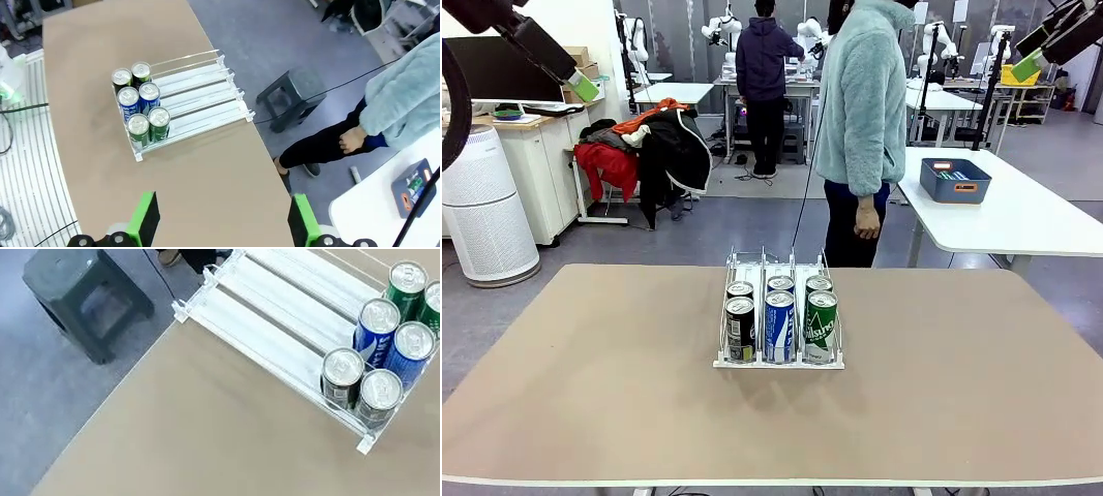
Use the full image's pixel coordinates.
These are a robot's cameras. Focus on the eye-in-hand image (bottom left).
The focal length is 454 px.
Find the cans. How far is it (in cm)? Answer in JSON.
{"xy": [388, 336], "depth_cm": 54.9}
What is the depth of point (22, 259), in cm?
198.9
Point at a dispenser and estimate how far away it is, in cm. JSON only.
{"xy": [270, 298], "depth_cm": 73.2}
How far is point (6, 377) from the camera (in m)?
1.751
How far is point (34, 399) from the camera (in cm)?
170.1
